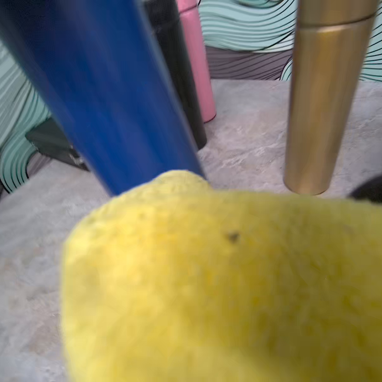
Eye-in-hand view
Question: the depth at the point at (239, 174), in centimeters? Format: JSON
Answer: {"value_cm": 35.8}

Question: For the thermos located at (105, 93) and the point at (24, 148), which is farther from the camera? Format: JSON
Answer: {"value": "point at (24, 148)"}

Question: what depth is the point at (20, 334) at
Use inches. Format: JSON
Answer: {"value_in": 10.6}

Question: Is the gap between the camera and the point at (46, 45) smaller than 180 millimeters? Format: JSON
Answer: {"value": true}

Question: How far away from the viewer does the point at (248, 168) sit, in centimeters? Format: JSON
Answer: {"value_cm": 36.2}

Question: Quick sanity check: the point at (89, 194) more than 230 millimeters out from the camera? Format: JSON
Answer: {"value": true}

